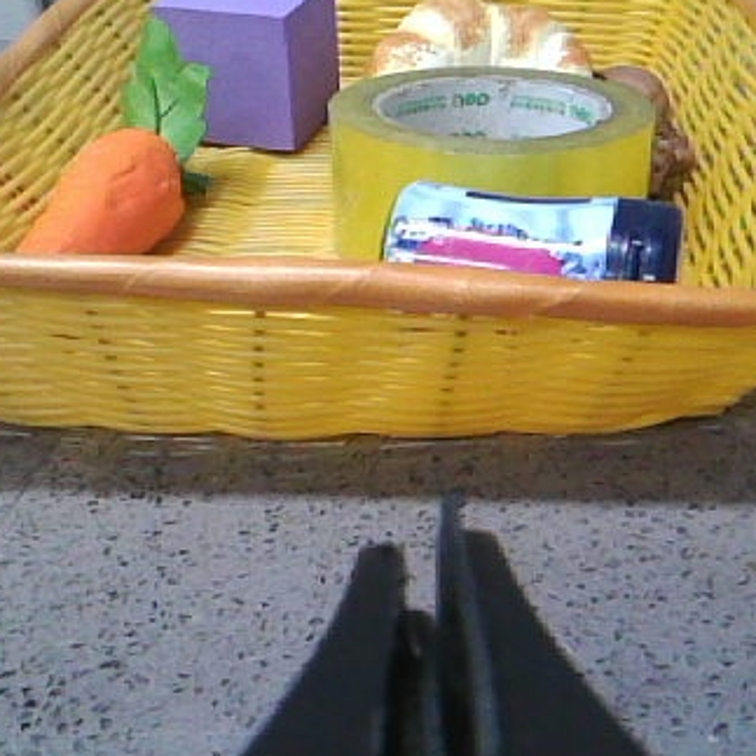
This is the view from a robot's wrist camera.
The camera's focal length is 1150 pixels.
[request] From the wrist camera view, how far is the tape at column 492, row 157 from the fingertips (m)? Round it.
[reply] 0.24
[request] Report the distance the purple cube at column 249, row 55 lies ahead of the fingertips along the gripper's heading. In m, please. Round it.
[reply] 0.38
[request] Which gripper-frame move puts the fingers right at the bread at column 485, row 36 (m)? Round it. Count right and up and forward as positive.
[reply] (+0.03, +0.01, +0.40)
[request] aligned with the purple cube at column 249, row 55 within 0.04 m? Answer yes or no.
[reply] no
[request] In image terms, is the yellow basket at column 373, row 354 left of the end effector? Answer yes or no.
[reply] yes
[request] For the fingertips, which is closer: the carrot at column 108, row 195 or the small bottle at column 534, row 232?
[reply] small bottle
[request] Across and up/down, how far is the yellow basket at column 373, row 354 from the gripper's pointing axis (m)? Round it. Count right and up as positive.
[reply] (-0.01, -0.03)
